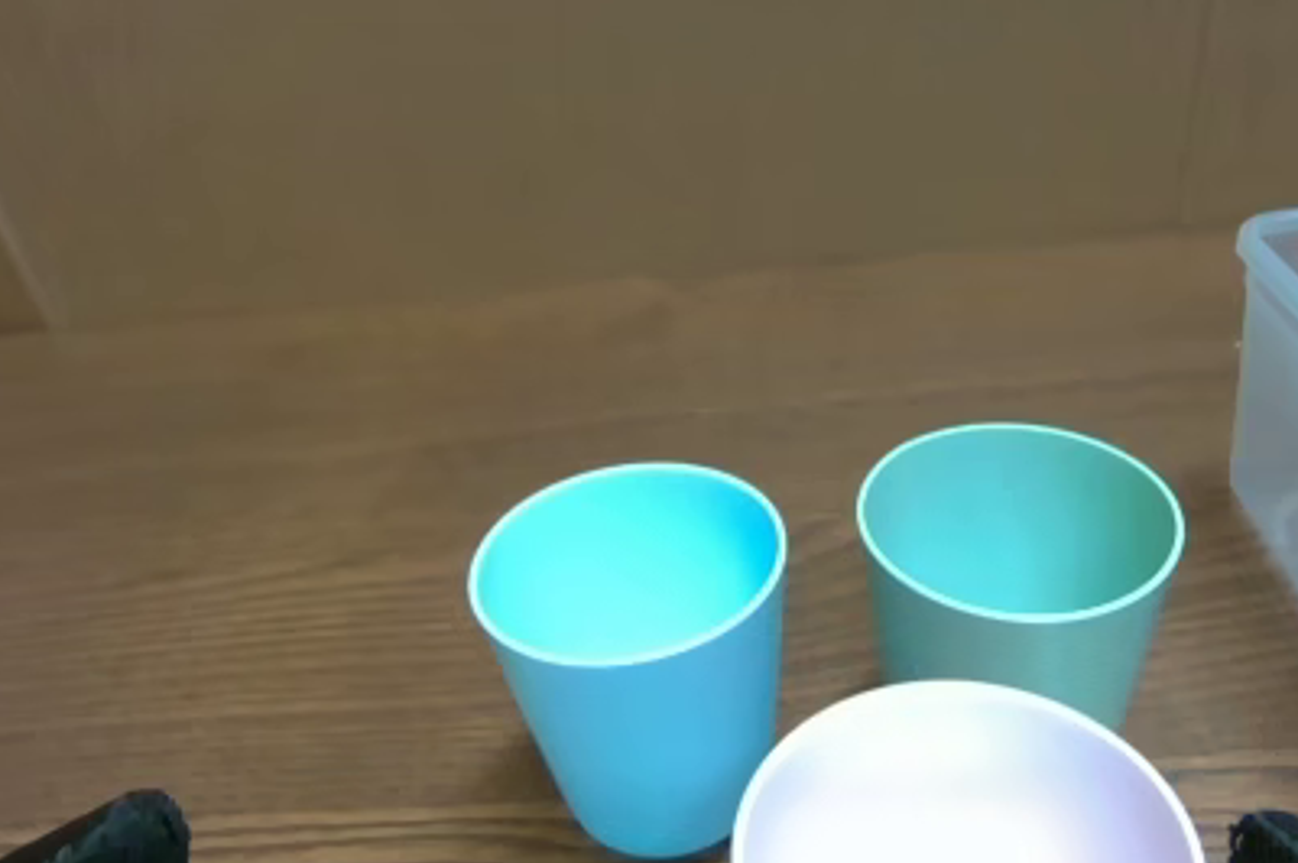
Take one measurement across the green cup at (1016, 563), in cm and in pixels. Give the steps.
Real span ≈ 7.4 cm
Edge pixels: (861, 531), (1163, 594)
Span in the image = sqrt((1163 - 861)^2 + (594 - 531)^2) = 309 px
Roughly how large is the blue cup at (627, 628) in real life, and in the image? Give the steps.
Real span ≈ 10.1 cm
Edge pixels: (627, 465), (627, 854)
Span in the image = 854 - 465 = 389 px
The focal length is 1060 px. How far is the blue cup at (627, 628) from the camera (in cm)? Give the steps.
Depth = focal length * real span / span in the image = 1060 * 10.1 / 389 = 27.5 cm
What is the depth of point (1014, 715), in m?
0.204
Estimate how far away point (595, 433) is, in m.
0.463
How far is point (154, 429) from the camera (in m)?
0.507
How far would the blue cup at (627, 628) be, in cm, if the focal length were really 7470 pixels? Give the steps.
Depth = focal length * real span / span in the image = 7470 * 10.1 / 389 = 194.0 cm
